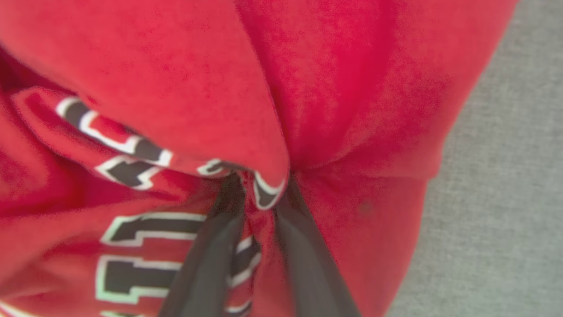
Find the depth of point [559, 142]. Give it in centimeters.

Roughly 8.0cm.

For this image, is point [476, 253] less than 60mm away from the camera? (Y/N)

N.

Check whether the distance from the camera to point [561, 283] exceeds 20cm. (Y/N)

N.

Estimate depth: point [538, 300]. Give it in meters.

Roughly 0.096m.

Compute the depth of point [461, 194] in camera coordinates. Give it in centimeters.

Roughly 8.5cm.

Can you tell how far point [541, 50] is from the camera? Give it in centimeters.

Roughly 7.3cm.

